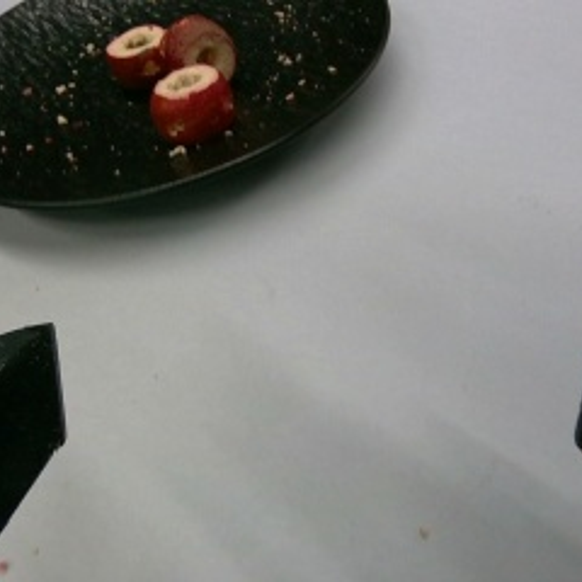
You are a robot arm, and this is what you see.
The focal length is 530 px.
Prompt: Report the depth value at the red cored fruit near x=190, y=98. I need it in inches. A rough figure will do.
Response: approx. 7 inches

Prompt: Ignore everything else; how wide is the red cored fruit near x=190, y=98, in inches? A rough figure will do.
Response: approx. 1 inch

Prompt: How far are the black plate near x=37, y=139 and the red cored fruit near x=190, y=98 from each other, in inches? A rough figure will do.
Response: approx. 3 inches

